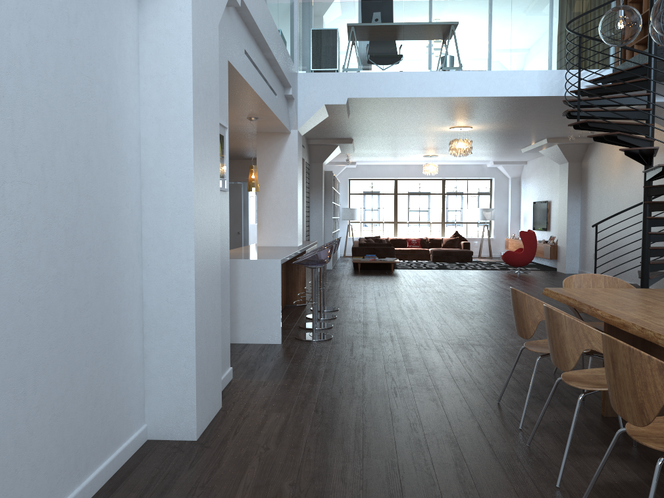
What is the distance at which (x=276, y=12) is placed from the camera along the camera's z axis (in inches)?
263

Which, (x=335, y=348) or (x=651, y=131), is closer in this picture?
(x=335, y=348)

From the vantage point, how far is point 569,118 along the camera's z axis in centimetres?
742

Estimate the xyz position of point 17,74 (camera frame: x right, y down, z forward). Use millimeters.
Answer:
(-1138, -633, 2113)

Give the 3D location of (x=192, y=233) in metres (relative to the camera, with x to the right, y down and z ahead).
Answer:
(-0.79, -0.09, 3.29)

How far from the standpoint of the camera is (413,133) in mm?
11929

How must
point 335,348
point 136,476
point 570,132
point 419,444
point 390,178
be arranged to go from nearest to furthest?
point 136,476 → point 419,444 → point 335,348 → point 570,132 → point 390,178

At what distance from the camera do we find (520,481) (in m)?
2.84

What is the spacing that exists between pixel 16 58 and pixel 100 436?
68.1 inches

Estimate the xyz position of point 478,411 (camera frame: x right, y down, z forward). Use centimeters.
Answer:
(97, 108, 387)

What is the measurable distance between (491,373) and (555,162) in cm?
1171

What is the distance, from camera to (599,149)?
12263 millimetres

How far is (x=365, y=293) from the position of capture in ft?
32.5

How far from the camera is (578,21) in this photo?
8161mm

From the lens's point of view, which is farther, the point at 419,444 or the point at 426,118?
the point at 426,118

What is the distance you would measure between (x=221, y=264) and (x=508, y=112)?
671 centimetres

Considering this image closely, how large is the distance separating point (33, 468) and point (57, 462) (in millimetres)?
178

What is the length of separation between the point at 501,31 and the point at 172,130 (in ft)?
21.1

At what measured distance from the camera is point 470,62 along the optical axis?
8.27m

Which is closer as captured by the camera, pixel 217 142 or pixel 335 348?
pixel 217 142

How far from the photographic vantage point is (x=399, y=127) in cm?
1106

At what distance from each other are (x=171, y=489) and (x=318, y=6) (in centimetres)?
725

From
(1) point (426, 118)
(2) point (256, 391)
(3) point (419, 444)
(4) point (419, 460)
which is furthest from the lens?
(1) point (426, 118)
